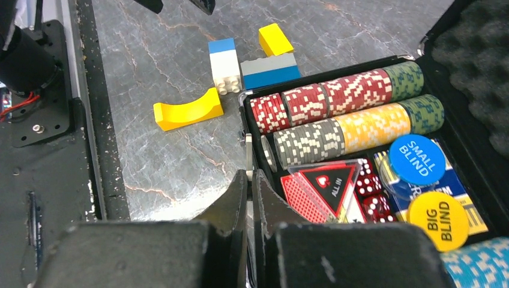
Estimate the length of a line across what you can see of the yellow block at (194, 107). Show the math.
Physical span ~ 7.5 cm
Edge pixels: (155, 118), (219, 101)
Apparent span = sqrt((219 - 155)**2 + (118 - 101)**2) = 66 px
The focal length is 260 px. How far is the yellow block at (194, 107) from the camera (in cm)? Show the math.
Distance = focal length * physical span / apparent span = 260 * 7.5 / 66 = 29.5 cm
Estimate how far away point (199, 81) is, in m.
0.336
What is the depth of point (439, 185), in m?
0.240
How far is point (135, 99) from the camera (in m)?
0.332
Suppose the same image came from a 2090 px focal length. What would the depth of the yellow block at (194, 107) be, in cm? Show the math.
Distance = focal length * physical span / apparent span = 2090 * 7.5 / 66 = 237.5 cm
